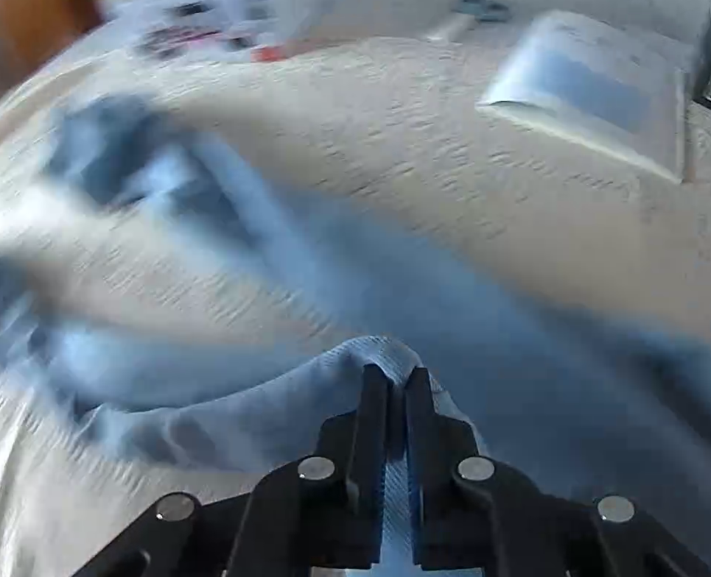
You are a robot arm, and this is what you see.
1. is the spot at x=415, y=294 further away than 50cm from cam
No
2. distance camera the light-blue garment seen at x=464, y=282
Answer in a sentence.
Looking through the camera, the light-blue garment seen at x=464, y=282 is about 22.0cm away.
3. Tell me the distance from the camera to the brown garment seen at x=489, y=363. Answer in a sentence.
I can't see the brown garment here.
